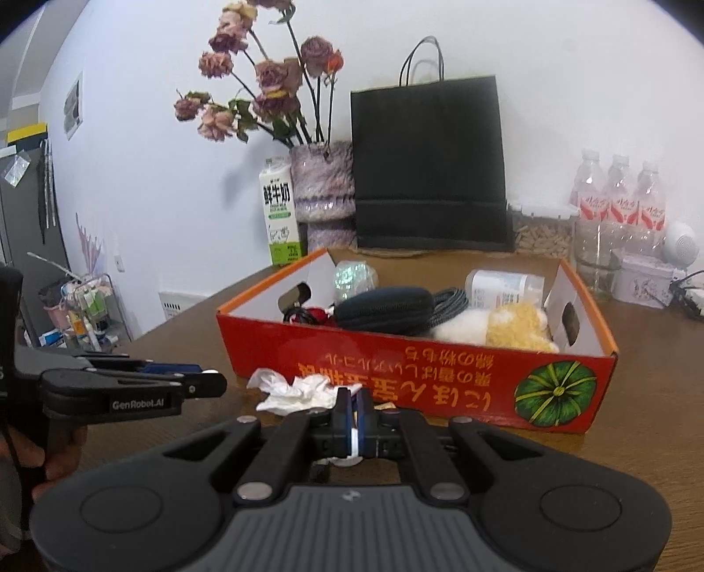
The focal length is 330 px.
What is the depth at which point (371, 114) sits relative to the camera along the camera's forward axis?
473 millimetres

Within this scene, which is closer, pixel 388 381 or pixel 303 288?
pixel 388 381

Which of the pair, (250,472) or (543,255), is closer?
(250,472)

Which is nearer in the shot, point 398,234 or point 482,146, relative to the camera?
point 482,146

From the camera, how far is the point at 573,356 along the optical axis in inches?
6.70

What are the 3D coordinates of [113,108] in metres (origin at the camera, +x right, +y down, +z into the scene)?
(-1.060, -0.928, 0.923)

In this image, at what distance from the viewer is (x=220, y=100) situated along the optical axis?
70.2cm

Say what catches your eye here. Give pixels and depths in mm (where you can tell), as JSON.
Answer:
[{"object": "coiled cable", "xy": [449, 302]}, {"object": "yellow plush toy", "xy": [519, 328], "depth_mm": 241}, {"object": "white bottle", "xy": [502, 284], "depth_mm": 309}]

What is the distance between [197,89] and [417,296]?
3.198ft

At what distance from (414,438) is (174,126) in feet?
3.765

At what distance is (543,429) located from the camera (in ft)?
0.666

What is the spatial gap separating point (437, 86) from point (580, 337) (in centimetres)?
42.3

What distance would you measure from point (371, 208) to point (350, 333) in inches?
14.60

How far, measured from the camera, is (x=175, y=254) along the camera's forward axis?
1.052 meters

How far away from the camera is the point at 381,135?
0.482 meters

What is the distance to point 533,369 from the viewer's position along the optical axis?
0.186m

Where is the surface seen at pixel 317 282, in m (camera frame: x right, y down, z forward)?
(-0.048, -0.047, 0.432)

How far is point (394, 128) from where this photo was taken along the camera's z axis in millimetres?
468
